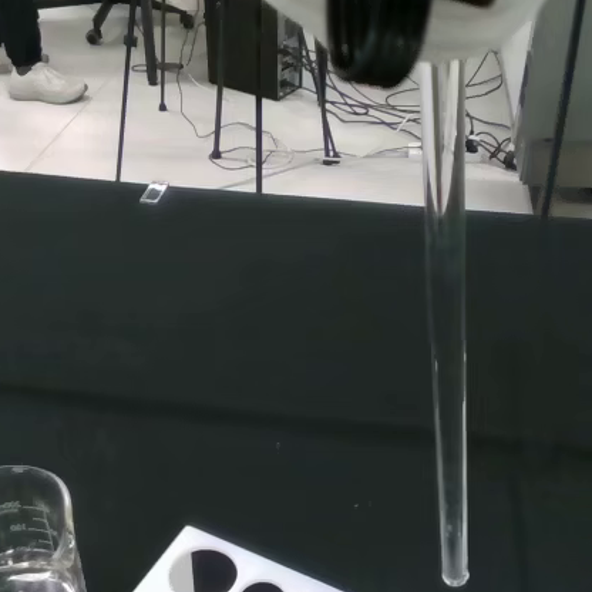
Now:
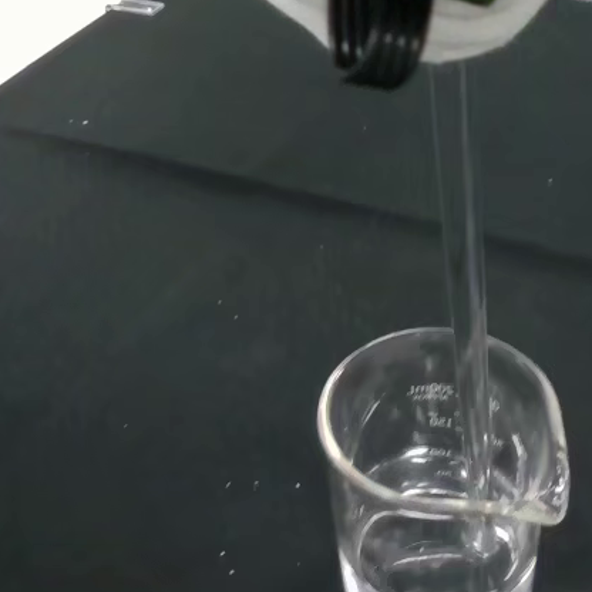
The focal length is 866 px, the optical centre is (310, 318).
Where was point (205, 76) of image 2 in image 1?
out of view
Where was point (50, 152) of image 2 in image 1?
out of view
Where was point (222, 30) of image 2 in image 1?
out of view
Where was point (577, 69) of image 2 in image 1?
[140, 259]
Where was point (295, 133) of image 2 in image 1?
out of view
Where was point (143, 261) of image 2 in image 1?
out of view
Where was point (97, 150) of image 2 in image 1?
out of view
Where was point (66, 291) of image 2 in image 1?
out of view
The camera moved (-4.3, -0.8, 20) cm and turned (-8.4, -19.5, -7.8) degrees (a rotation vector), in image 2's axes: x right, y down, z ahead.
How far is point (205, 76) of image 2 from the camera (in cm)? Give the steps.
Match in image 1: out of view, so can't triangulate
Depth by eye ≈ 60.2 cm
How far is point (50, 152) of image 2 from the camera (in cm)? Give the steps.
Match in image 1: out of view, so can't triangulate
Depth by eye ≈ 54.5 cm
